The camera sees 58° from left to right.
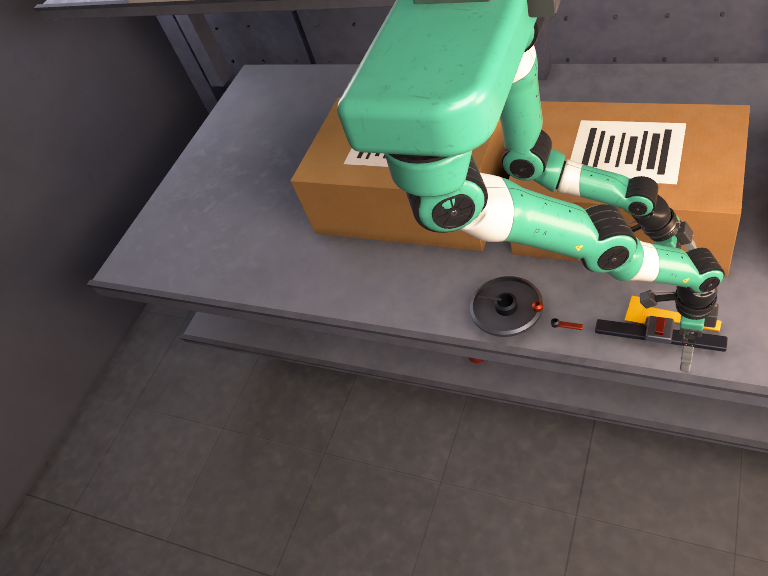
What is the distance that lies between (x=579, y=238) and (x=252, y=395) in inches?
78.51

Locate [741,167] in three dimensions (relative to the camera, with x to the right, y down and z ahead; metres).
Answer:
(0.803, -0.271, 1.564)

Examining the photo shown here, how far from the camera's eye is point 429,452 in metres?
2.44

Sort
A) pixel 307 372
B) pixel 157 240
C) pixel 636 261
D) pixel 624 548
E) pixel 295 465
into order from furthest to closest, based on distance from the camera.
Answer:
pixel 307 372 > pixel 295 465 > pixel 157 240 > pixel 624 548 > pixel 636 261

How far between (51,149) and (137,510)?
55.23 inches

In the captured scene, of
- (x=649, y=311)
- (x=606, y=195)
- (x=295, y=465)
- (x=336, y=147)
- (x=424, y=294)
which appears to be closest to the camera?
(x=606, y=195)

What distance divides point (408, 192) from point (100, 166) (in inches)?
93.36

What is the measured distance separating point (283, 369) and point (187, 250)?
802mm

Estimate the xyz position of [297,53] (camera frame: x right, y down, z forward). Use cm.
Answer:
(-34.1, -92.6, 274.9)

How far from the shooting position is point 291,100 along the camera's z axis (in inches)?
100.58

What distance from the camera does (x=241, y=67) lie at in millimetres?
2914

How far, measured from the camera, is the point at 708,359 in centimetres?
153.8

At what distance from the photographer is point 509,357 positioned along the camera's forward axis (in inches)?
66.62

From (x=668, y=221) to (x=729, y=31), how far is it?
42.35 inches

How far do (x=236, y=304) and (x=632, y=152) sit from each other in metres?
1.13

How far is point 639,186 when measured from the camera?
134.9 centimetres

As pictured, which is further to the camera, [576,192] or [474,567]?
[474,567]

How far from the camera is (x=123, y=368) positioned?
303.2 centimetres

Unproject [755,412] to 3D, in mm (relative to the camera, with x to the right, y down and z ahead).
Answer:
(1005, 337, 1884)

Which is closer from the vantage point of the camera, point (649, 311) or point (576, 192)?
point (576, 192)

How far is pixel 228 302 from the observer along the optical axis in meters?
2.00

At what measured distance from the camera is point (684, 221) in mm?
1407

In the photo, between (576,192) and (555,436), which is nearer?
(576,192)
